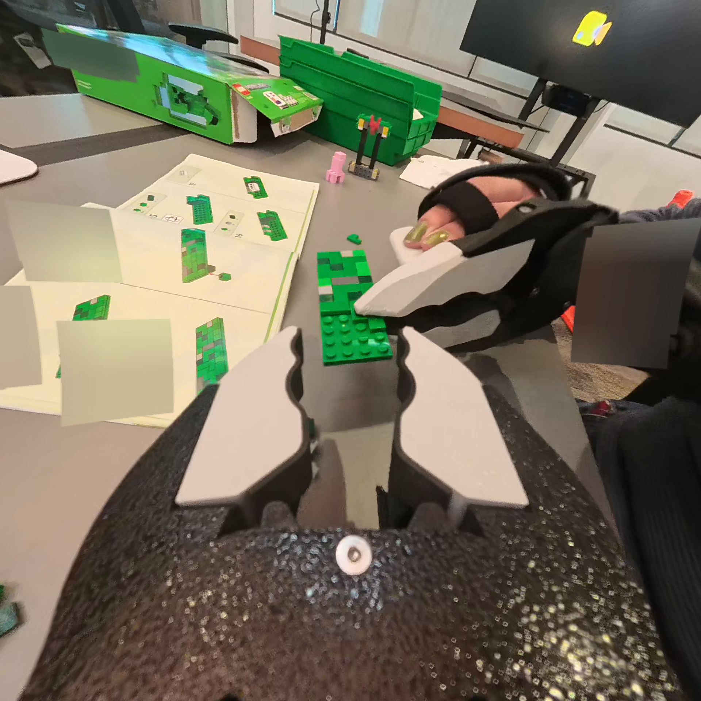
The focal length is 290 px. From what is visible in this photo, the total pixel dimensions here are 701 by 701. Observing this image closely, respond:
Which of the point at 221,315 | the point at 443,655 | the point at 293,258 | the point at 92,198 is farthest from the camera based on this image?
the point at 92,198

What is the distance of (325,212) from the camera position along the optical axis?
1.265ft

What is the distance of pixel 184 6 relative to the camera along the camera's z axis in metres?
2.90

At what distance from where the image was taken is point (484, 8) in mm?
1936

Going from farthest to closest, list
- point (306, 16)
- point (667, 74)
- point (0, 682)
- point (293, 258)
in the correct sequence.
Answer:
1. point (306, 16)
2. point (667, 74)
3. point (293, 258)
4. point (0, 682)

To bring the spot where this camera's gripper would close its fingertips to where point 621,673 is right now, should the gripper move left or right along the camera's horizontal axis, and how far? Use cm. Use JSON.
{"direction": "right", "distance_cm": 3.5}

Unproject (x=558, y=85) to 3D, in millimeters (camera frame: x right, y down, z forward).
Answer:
(1476, -1877, 2087)

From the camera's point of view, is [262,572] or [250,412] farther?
[250,412]

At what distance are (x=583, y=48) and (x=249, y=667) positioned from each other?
3164 mm

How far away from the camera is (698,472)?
0.18 meters

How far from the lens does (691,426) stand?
0.20m

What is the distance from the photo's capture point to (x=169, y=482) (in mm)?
64

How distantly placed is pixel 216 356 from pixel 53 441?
3.43 inches

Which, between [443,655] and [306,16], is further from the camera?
[306,16]

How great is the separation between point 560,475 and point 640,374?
204.8 cm

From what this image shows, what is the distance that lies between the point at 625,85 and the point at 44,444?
10.755ft

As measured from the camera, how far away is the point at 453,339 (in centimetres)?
18.4

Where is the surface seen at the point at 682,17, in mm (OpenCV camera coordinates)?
(1973, -1981, 1749)

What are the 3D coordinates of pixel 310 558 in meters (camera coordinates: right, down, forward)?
(-0.007, 0.035, 0.049)

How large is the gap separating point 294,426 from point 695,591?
229mm

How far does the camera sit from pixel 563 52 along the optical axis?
1961 mm

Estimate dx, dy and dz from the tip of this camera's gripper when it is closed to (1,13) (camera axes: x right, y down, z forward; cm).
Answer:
(-238.0, -228.9, 186.0)

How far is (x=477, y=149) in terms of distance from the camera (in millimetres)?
2516

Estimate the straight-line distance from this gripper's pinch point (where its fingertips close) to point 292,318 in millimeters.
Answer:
108

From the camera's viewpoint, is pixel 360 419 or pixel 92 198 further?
pixel 92 198

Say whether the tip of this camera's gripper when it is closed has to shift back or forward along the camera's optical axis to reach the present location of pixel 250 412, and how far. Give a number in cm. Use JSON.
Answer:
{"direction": "back", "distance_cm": 6.2}

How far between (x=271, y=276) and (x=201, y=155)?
1.003 ft
